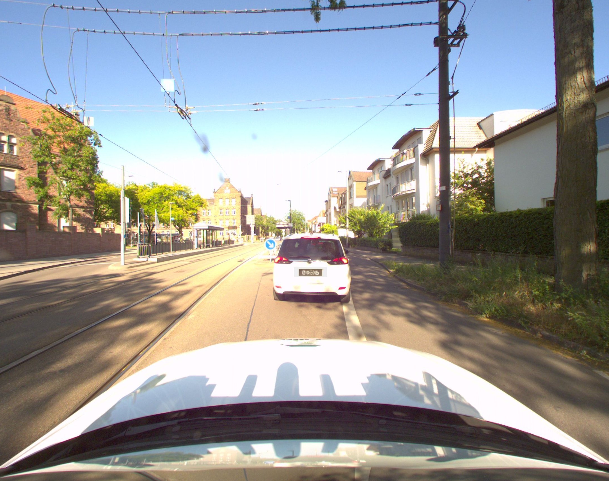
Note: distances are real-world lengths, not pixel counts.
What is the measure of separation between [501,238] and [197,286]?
11.1 meters

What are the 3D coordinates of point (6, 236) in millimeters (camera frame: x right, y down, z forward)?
(-20238, -284, 17769)

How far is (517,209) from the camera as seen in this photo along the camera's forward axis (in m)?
10.1

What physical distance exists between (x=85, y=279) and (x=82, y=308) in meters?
5.84

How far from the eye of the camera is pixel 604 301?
4.25m

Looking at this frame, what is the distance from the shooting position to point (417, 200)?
1011 inches

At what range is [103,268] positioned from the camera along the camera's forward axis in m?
13.7

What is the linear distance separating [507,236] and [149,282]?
42.7 ft

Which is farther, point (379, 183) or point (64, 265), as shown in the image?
point (379, 183)

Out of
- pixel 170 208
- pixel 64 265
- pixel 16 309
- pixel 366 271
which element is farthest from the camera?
pixel 170 208

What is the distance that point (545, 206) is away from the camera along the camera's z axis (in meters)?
17.1

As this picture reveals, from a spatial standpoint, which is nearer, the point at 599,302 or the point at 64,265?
the point at 599,302

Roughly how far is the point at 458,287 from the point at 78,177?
123 feet

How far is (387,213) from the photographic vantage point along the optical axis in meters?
29.4

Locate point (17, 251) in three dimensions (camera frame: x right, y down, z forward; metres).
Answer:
(-20.33, 0.73, 18.57)

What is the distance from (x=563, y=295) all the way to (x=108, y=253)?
3428cm

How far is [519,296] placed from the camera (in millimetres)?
5187

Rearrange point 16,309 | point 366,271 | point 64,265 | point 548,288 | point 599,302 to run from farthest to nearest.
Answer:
point 64,265, point 366,271, point 16,309, point 548,288, point 599,302

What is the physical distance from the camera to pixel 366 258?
62.5 feet

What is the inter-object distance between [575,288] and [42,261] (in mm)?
26014

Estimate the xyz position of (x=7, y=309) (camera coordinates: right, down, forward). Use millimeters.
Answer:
(-6923, 1589, 6129)

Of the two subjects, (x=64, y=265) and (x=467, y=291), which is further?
(x=64, y=265)

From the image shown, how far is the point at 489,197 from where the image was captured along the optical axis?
20343 mm
